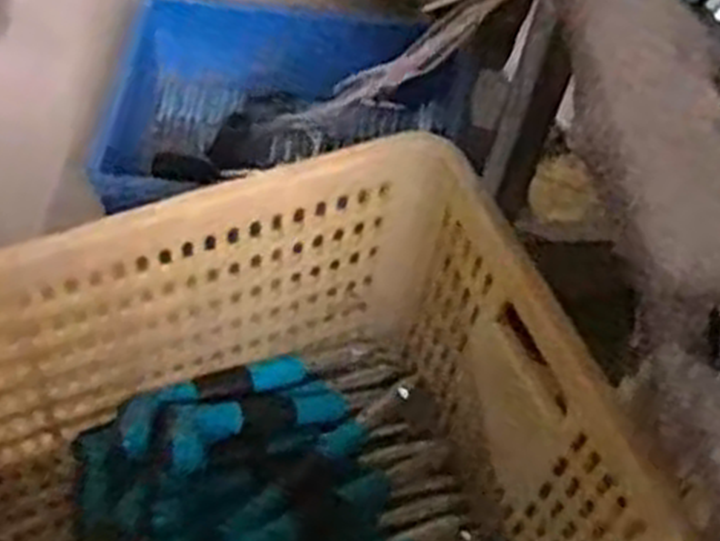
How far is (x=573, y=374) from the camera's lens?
82.4cm

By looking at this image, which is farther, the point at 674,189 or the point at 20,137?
the point at 20,137

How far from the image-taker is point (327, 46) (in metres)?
1.298

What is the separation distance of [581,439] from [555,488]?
0.245 ft

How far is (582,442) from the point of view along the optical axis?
83.1 centimetres

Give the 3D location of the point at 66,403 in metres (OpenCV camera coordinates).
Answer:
(-0.286, 0.130, 0.995)

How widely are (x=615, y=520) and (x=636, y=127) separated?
0.339m

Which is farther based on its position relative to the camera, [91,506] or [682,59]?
[91,506]

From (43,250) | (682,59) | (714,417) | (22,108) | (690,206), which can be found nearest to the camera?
(714,417)

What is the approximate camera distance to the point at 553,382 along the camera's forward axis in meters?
0.851

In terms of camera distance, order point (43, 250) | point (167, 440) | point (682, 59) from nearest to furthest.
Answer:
point (682, 59), point (43, 250), point (167, 440)

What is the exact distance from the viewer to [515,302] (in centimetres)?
86.3

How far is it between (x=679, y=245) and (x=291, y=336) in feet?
1.819

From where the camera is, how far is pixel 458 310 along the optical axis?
0.970 metres

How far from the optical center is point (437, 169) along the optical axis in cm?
94.7

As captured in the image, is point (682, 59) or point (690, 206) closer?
point (690, 206)

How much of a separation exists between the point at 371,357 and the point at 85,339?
0.330 meters

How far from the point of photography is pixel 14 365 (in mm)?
909

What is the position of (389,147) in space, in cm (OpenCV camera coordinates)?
(2.4, -10.4, 91.7)

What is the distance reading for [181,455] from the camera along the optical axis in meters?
0.934

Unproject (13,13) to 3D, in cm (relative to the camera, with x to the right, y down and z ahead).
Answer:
(-46.2, -34.0, 139.3)

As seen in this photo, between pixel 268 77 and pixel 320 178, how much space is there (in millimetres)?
440

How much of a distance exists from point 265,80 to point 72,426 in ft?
1.680
